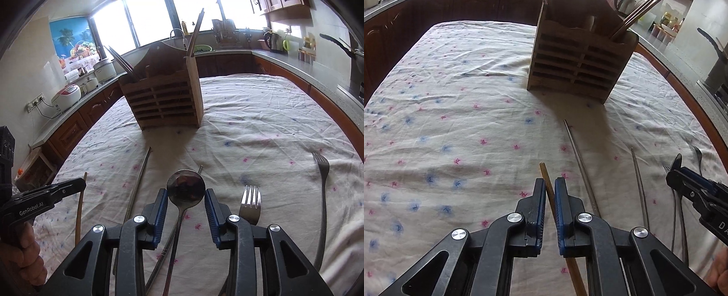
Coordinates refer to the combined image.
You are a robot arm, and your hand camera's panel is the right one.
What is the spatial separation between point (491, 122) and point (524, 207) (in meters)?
0.158

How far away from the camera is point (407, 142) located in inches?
6.87

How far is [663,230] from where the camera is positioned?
18.4 centimetres

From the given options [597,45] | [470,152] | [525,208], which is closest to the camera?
[525,208]

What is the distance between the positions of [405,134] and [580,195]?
227 mm

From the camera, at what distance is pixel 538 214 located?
3.24 inches

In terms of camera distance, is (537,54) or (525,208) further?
(537,54)

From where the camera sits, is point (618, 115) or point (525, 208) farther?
point (618, 115)

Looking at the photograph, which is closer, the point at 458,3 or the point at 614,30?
the point at 614,30

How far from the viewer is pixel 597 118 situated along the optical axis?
0.278 m

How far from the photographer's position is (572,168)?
212 millimetres

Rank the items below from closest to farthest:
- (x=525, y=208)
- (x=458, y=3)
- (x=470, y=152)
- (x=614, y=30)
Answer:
(x=525, y=208) < (x=470, y=152) < (x=614, y=30) < (x=458, y=3)

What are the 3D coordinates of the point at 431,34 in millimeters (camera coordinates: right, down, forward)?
(-315, -301, 348)

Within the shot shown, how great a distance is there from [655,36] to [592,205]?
1.329 metres

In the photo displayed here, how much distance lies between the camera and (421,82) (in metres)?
0.236

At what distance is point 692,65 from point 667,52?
189 mm

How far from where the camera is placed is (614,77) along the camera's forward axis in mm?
266

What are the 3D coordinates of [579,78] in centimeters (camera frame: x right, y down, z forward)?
(5.3, -10.9, 26.8)

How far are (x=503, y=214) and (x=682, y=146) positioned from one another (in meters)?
0.361

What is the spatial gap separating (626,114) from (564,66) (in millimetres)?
145

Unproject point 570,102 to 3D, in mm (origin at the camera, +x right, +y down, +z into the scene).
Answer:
(39, -73, 286)

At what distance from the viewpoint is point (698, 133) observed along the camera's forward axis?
0.352 meters

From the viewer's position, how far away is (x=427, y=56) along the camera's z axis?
0.927 feet
